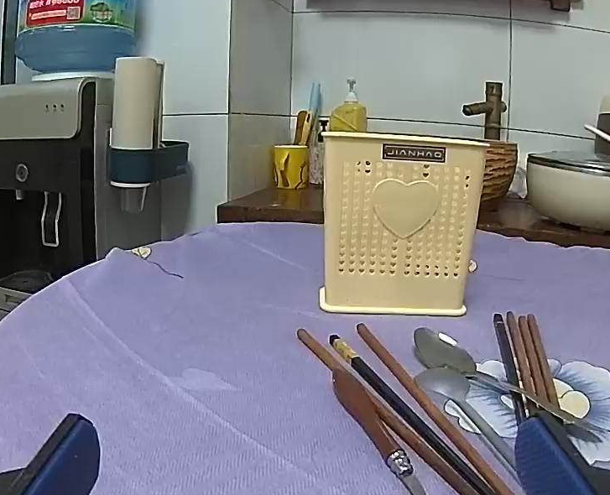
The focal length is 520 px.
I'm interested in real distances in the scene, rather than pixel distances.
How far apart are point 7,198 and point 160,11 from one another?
51.5 cm

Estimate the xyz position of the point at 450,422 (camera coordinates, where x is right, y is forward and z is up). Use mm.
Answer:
(85, 281, -101)

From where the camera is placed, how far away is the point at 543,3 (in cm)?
115.3

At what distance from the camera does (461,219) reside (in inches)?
16.88

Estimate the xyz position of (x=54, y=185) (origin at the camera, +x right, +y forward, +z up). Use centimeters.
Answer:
(-45.4, 85.8, 11.5)

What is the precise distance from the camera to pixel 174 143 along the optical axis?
3.373 ft

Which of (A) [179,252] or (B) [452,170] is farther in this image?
(A) [179,252]

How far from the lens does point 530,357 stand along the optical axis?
13.84 inches

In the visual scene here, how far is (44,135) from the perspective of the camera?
829 millimetres

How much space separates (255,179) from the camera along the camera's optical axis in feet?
3.961

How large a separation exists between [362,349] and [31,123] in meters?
0.768

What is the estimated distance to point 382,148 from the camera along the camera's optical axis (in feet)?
1.357

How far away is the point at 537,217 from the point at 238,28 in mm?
735

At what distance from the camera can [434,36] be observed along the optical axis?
1256 millimetres

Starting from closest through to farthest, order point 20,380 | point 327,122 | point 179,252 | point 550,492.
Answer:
point 550,492
point 20,380
point 179,252
point 327,122

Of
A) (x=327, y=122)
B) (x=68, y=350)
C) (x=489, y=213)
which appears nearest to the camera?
(x=68, y=350)

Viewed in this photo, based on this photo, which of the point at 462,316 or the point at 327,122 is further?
the point at 327,122

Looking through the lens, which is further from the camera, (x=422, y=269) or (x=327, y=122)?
(x=327, y=122)

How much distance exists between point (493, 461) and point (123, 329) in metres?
0.291

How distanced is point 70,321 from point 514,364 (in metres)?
0.355

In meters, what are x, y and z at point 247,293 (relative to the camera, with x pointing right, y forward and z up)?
(-0.055, 0.489, -0.043)

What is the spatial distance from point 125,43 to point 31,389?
86.1 centimetres

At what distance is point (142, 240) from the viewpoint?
1065 millimetres
